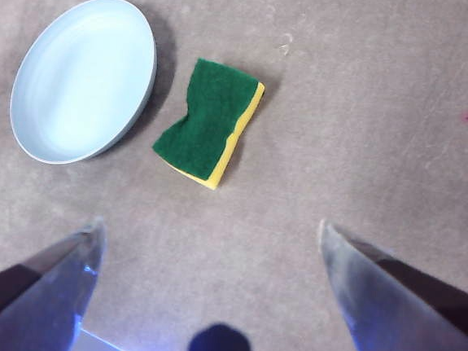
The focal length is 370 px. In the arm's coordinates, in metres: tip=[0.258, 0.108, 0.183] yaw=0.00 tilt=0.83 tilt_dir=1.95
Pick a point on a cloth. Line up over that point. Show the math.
Cloth: at (209, 122)
Where the gripper would land: (295, 273)
Error right in the picture ≈ -0.058 m
Error up in the picture ≈ 0.122 m
Picture right, in the arm's axes = (cos(yaw), sin(yaw)) = (cos(0.00), sin(0.00)) = (1.000, 0.000)
Picture up, in the arm's axes = (-sin(yaw), cos(yaw)) = (0.000, 1.000)
Move = error right × picture right + error up × picture up = -0.058 × (1.000, 0.000) + 0.122 × (0.000, 1.000) = (-0.058, 0.122) m
Target = tip + move = (0.258, 0.108) + (-0.058, 0.122) = (0.200, 0.230) m
Distance to move = √((-0.058)² + 0.122²) = 0.135 m
Already lined up (within 0.02 m)? 0.135 ≥ 0.02, so no
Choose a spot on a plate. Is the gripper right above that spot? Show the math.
Plate: at (84, 78)
Where the gripper would land: (295, 273)
Error right in the picture ≈ -0.230 m
Error up in the picture ≈ 0.225 m
Picture right, in the arm's axes = (cos(yaw), sin(yaw)) = (cos(0.00), sin(0.00)) = (1.000, 0.000)
Picture up, in the arm's axes = (-sin(yaw), cos(yaw)) = (0.000, 1.000)
Move = error right × picture right + error up × picture up = -0.230 × (1.000, 0.000) + 0.225 × (0.000, 1.000) = (-0.230, 0.225) m
Target = tip + move = (0.258, 0.108) + (-0.230, 0.225) = (0.028, 0.333) m
Distance to move = √((-0.230)² + 0.225²) = 0.322 m
Lined up (within 0.02 m)? 0.322 ≥ 0.02, so no
